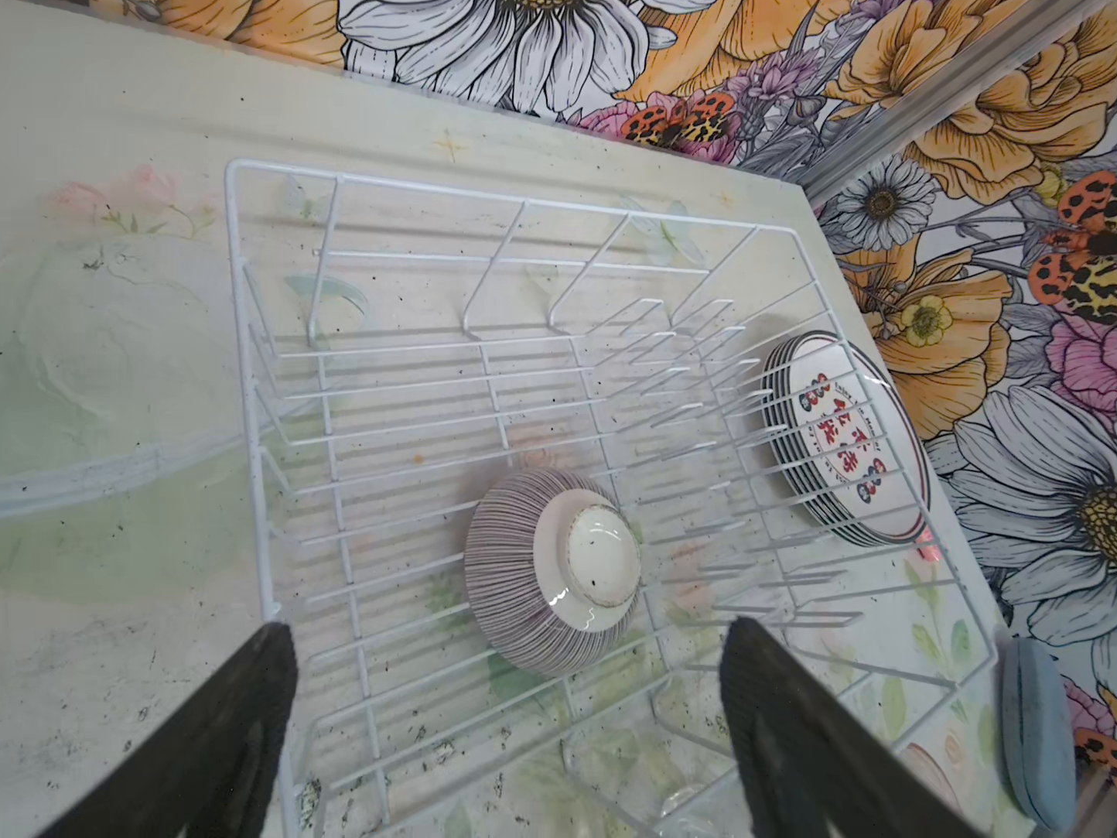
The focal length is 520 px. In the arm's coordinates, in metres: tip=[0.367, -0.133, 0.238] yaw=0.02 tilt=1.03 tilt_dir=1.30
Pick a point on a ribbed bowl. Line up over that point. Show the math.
Ribbed bowl: at (543, 568)
Going straight down, the gripper lands at: (323, 661)
Gap right in the picture: about 0.097 m
Gap up in the picture: about 0.039 m
Picture right, in the arm's axes = (cos(yaw), sin(yaw)) = (cos(0.02), sin(0.02)) = (1.000, 0.020)
Picture up, in the arm's axes = (-sin(yaw), cos(yaw)) = (-0.020, 1.000)
Move = gap right * picture right + gap up * picture up = 0.097 * (1.000, 0.020) + 0.039 * (-0.020, 1.000) = (0.096, 0.041) m
Goal = tip + move = (0.367, -0.133) + (0.096, 0.041) = (0.463, -0.092) m
Distance to move = sqrt(0.096^2 + 0.041^2) = 0.104 m
Lined up before moving (within 0.02 m)? 0.104 >= 0.02, so no
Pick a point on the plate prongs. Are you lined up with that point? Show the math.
Plate prongs: at (672, 359)
Going straight down, the gripper lands at: (323, 661)
Gap right in the picture: about 0.285 m
Gap up in the picture: about 0.232 m
Picture right, in the arm's axes = (cos(yaw), sin(yaw)) = (cos(0.02), sin(0.02)) = (1.000, 0.020)
Picture up, in the arm's axes = (-sin(yaw), cos(yaw)) = (-0.020, 1.000)
Move = gap right * picture right + gap up * picture up = 0.285 * (1.000, 0.020) + 0.232 * (-0.020, 1.000) = (0.280, 0.238) m
Goal = tip + move = (0.367, -0.133) + (0.280, 0.238) = (0.647, 0.105) m
Distance to move = sqrt(0.280^2 + 0.238^2) = 0.367 m
Lined up (within 0.02 m)? 0.367 >= 0.02, so no
